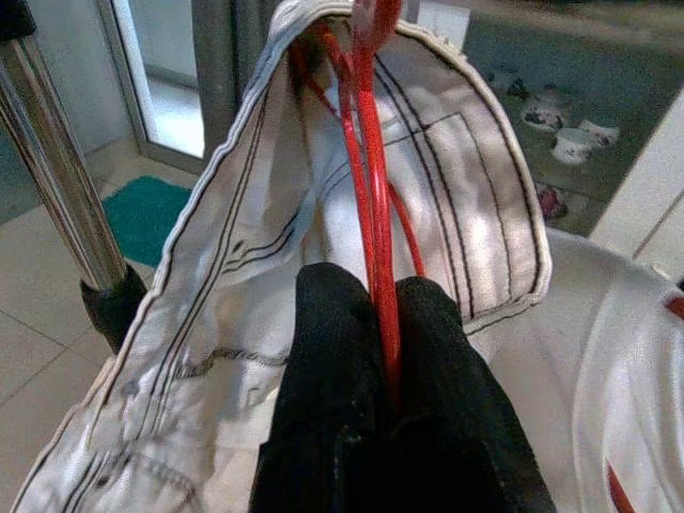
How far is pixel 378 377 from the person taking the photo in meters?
0.063

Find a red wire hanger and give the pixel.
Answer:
[369, 128]

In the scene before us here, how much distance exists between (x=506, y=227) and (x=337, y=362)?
8.8 cm

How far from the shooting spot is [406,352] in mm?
68

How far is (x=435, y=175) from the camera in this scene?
132 millimetres

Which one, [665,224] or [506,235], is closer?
[506,235]

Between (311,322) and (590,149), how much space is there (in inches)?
27.57

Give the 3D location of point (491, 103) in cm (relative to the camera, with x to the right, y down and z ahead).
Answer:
(4.2, -4.2, 11.9)

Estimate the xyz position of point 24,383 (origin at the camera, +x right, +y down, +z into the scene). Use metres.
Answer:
(-0.712, 0.295, 0.959)

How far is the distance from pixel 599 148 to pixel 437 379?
69.9cm

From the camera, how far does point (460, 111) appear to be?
12.0 centimetres

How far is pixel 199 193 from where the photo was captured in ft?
0.394

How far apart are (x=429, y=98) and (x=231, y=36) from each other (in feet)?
3.100

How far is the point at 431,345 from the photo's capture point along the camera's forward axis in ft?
0.218

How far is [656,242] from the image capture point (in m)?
0.581

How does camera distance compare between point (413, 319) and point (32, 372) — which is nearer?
point (413, 319)

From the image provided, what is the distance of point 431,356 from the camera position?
0.065m

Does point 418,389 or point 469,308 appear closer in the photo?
point 418,389
